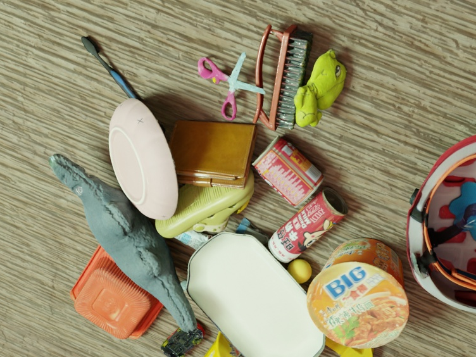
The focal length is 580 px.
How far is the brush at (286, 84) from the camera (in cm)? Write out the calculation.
Edge pixels: (293, 24), (271, 130)
True size parallel to the image plane ≈ 15.1 cm
Apparent size = √((293 − 271)² + (130 − 24)²) = 108 px
Distance = focal length × true size / apparent size = 580 × 15.1 / 108 = 81.1 cm
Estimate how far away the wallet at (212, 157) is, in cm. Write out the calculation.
Edge pixels: (168, 143), (255, 143)
True size parallel to the image plane ≈ 13.0 cm
Apparent size = 255 − 168 = 87 px
Distance = focal length × true size / apparent size = 580 × 13.0 / 87 = 86.7 cm
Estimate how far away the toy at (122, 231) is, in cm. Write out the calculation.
Edge pixels: (50, 156), (196, 329)
True size parallel to the image plane ≈ 37.7 cm
Apparent size = √((196 − 50)² + (329 − 156)²) = 226 px
Distance = focal length × true size / apparent size = 580 × 37.7 / 226 = 96.8 cm
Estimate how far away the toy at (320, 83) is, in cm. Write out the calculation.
Edge pixels: (338, 60), (297, 125)
True size parallel to the image plane ≈ 10.5 cm
Apparent size = √((338 − 297)² + (125 − 60)²) = 77 px
Distance = focal length × true size / apparent size = 580 × 10.5 / 77 = 79.1 cm
